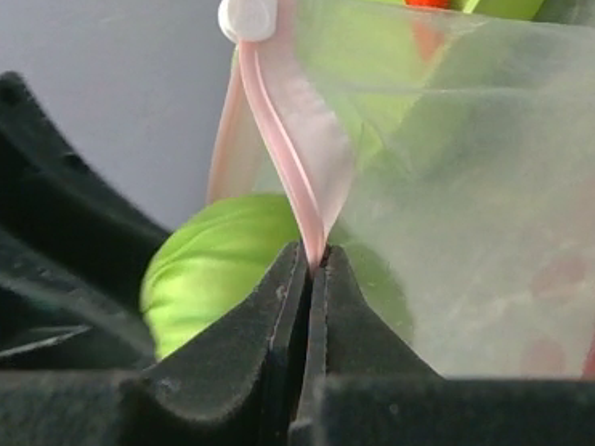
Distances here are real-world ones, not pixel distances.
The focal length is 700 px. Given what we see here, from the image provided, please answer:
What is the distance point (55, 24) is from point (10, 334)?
54.2 centimetres

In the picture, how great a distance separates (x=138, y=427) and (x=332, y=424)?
11mm

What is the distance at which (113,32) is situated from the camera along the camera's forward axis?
725 millimetres

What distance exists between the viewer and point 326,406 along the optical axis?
0.034 meters

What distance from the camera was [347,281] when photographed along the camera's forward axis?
0.119 m

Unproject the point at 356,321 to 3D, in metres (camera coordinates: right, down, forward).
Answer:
(0.009, 0.014, 0.099)

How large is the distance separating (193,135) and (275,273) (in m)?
0.702

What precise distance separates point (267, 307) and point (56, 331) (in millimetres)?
137

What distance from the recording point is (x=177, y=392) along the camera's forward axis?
0.244 feet

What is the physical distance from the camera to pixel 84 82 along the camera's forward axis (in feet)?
2.396

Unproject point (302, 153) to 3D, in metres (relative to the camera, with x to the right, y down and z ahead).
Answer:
(0.001, -0.016, 0.154)

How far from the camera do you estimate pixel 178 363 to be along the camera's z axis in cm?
8.5

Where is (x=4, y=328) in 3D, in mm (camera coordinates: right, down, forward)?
(-93, 33, 231)

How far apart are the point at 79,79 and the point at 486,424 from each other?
0.750 metres

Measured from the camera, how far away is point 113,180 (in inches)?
30.83

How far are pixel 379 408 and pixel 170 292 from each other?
0.163 meters

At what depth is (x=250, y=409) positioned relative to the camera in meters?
0.066

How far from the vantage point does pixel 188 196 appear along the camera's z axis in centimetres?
83.2
